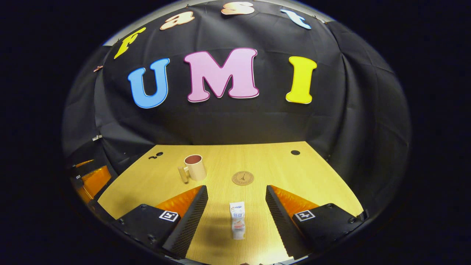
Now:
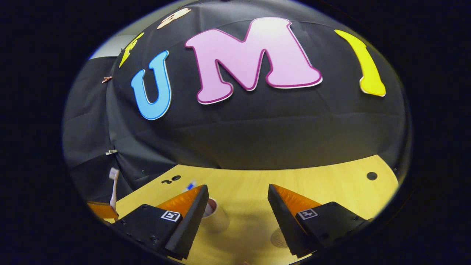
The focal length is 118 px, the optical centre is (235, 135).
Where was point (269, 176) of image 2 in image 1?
[226, 150]
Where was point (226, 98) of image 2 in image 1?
[205, 100]
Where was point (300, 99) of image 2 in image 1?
[244, 104]
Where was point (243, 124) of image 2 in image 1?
[211, 115]
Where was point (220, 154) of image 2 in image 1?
[194, 133]
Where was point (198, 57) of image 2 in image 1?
[192, 71]
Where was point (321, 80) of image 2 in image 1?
[257, 94]
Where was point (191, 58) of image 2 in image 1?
[187, 70]
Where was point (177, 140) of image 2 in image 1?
[163, 124]
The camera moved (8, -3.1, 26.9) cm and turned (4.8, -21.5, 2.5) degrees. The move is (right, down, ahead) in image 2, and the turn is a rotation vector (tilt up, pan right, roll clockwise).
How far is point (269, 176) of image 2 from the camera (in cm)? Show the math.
In image 1: (226, 150)
Lens distortion: too large to triangulate
Depth by eye ≈ 41.7 cm
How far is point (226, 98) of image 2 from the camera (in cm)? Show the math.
In image 1: (205, 100)
Lens distortion: too large to triangulate
Depth by eye ≈ 32.4 cm
